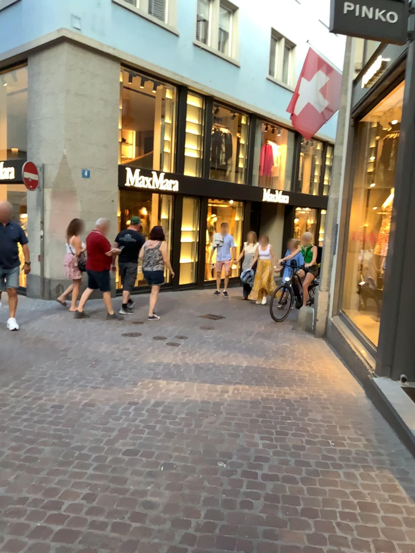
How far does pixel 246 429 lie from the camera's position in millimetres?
3293

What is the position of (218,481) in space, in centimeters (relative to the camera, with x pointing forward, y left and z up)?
(255, -6, -116)

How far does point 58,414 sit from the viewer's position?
3.40 metres

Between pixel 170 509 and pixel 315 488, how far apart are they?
2.66 ft

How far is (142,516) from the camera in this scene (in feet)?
7.25

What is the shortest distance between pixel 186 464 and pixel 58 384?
1.78 m

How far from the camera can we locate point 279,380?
4535mm

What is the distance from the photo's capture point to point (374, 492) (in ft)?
8.24

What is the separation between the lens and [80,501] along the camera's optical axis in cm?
231

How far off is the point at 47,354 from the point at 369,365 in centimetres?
333

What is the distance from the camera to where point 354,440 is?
10.4 feet

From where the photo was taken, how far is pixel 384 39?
3773mm

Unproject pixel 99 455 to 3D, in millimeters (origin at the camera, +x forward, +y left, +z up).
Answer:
(2791, 646, -1118)

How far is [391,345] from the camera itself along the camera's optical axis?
13.2 ft

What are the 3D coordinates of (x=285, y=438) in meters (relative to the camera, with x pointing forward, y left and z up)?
(3.17, -0.54, -1.15)

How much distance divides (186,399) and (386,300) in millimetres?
1966
